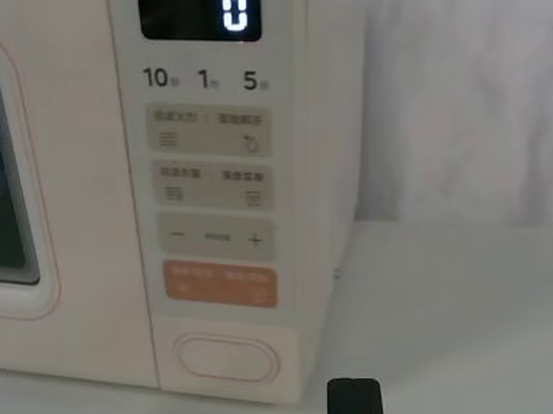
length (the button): 58 mm
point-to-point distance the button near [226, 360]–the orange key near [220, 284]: 50 mm
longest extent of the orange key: 58 mm
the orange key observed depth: 289 mm
